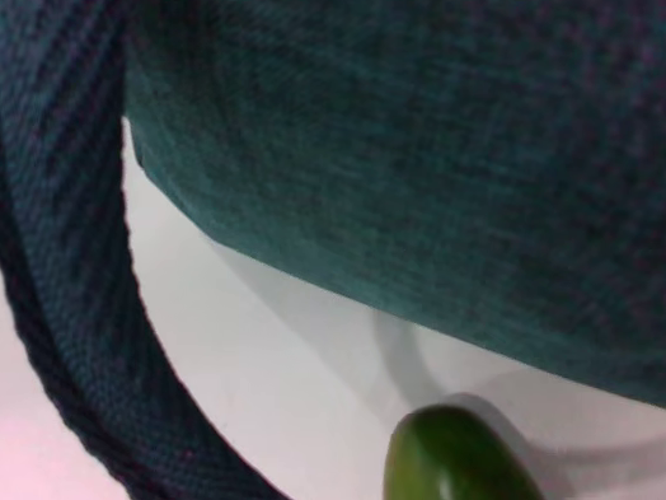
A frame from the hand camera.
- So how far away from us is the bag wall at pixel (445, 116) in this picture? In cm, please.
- 11cm.
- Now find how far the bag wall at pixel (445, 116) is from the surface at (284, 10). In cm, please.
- 3cm.
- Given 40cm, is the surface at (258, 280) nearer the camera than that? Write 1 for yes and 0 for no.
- 1
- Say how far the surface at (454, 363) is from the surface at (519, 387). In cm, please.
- 2cm.
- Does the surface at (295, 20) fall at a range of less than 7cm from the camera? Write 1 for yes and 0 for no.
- 0
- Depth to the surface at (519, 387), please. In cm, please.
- 24cm.
